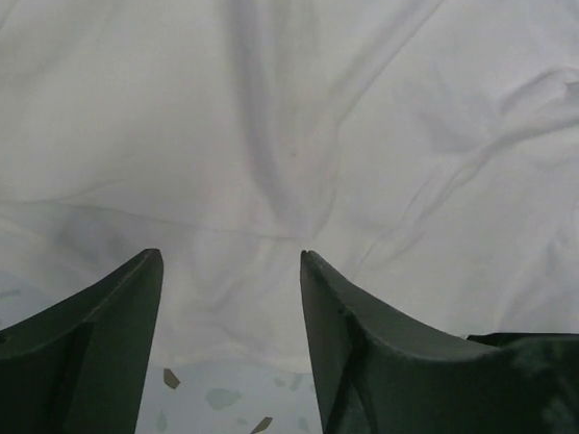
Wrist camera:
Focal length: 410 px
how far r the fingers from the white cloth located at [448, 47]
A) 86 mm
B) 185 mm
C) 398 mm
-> B
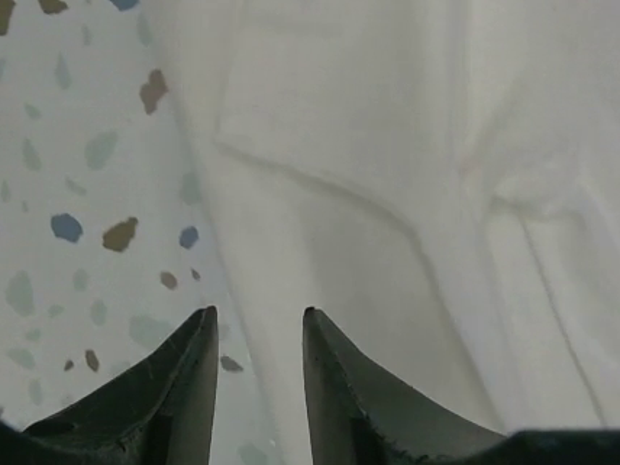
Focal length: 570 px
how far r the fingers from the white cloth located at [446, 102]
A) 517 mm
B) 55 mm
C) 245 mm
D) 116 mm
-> D
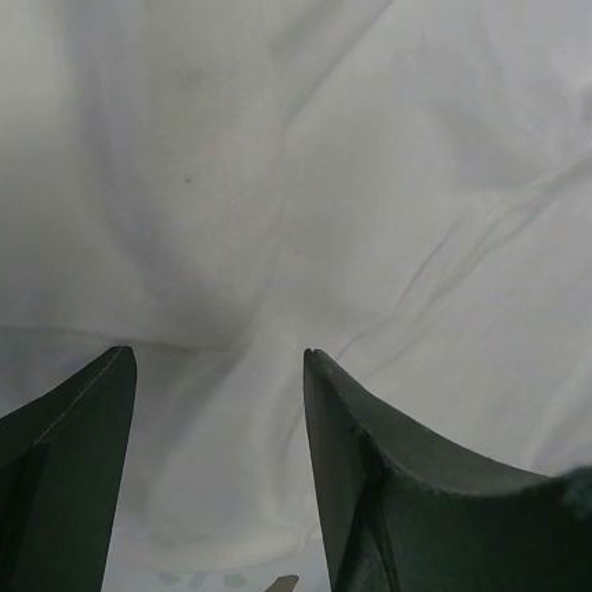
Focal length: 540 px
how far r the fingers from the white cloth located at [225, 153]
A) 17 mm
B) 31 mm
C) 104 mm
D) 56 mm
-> D
